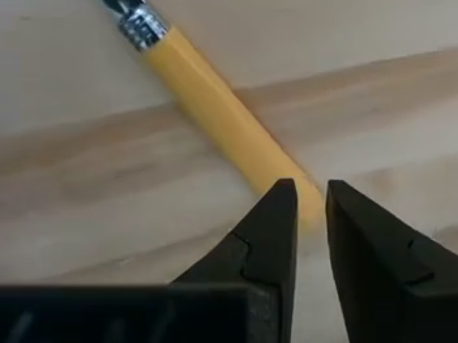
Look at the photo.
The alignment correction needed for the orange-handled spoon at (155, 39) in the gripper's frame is 4.4cm left and 3.6cm up.
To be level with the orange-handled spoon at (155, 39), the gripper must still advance 2.4cm.
